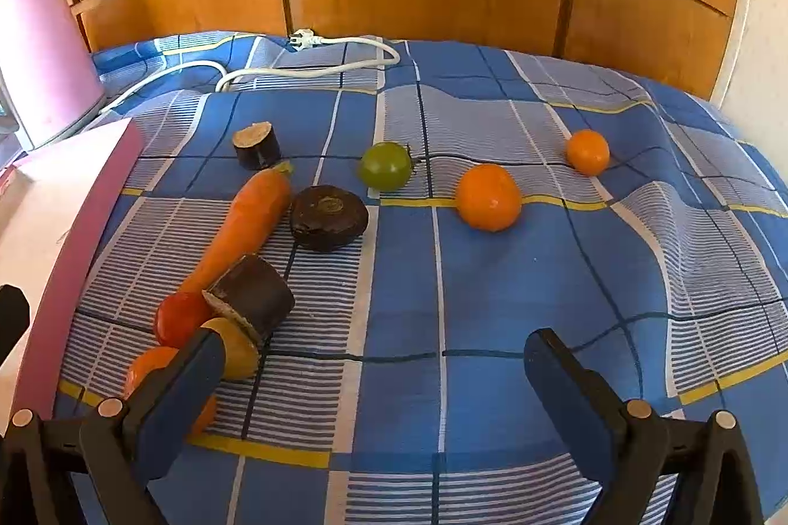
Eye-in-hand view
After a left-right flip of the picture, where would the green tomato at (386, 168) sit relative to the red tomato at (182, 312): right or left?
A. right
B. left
B.

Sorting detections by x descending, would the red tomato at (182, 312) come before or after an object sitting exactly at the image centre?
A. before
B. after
B.

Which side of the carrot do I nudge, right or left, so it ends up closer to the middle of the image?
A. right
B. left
B.

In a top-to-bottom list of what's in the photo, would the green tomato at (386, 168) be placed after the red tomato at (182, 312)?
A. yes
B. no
B.

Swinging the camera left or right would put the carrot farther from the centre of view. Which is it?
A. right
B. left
A.

